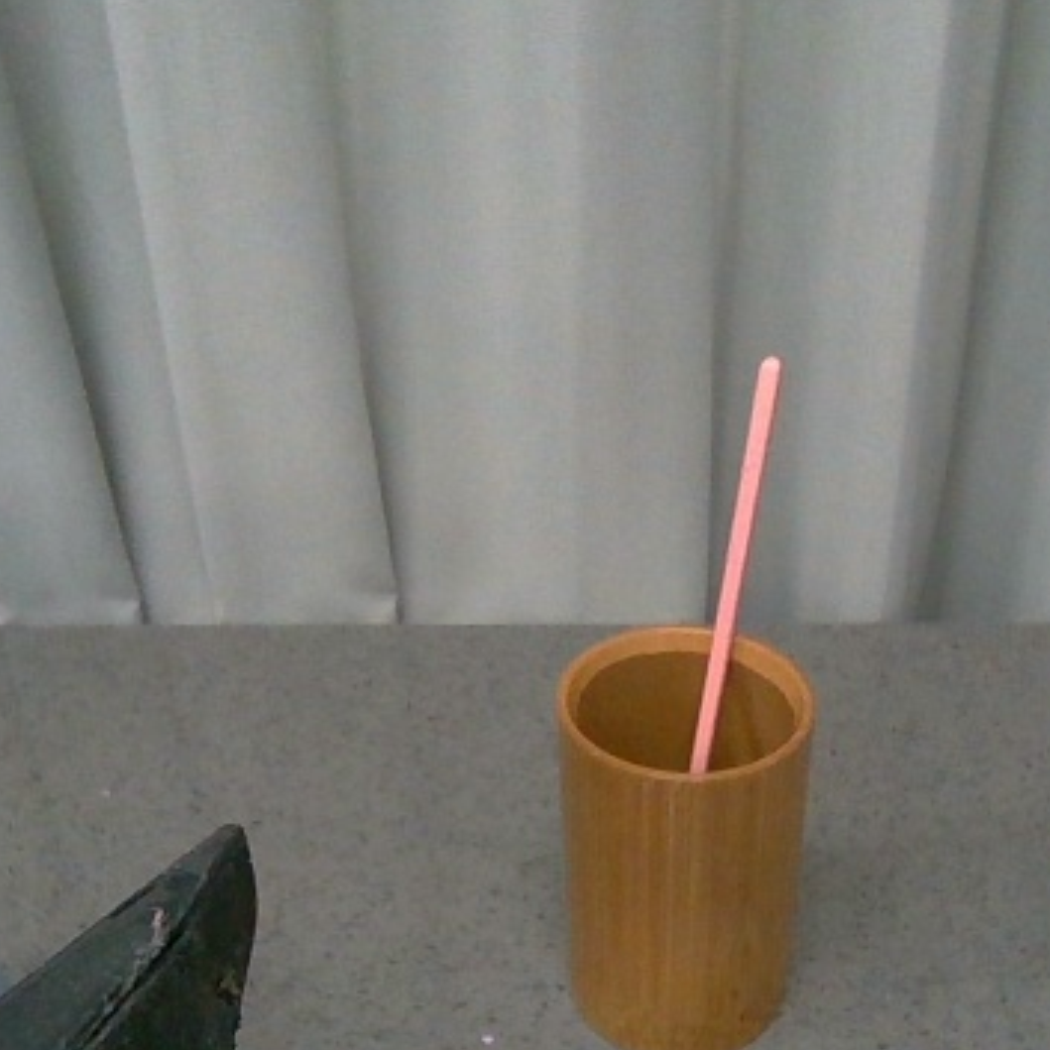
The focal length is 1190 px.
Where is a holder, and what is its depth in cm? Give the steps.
Pixel: (685, 890)
Edges: (566, 844), (801, 844)
Size in pixels = 801 - 566 = 235 px
Physical size ≈ 7.6 cm
Distance = focal length · physical size / size in pixels = 1190 · 7.6 / 235 = 38.5 cm
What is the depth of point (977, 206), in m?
0.584
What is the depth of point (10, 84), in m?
0.527
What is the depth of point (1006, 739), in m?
0.568
